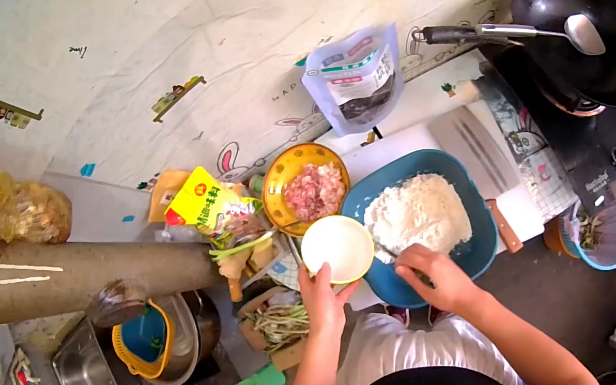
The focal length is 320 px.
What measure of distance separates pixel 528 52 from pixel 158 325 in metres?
1.264

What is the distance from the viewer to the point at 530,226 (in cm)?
52.1

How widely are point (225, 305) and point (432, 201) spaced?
944 millimetres

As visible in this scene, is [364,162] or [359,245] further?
[364,162]

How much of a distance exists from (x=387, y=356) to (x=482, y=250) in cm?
27.0

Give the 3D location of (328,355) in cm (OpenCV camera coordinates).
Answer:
(2.1, 22.1, 39.5)

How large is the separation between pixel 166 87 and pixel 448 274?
46.4 centimetres

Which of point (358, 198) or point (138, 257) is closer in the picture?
point (138, 257)

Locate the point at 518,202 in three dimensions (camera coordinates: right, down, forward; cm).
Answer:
(41.7, 1.0, 54.0)

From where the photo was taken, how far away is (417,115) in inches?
25.97

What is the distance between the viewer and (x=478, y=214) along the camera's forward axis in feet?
1.712

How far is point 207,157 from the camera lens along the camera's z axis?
596mm

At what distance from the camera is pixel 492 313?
348mm

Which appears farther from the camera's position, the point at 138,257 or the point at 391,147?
the point at 391,147

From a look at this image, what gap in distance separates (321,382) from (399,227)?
342 millimetres

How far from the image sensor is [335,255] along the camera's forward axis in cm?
48.7

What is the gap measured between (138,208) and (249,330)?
834mm

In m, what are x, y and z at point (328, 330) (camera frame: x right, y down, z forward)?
(0.023, 0.189, 0.408)

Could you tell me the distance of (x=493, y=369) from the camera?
32.9 centimetres

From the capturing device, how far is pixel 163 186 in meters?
0.582

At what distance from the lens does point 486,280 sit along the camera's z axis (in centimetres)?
115.1
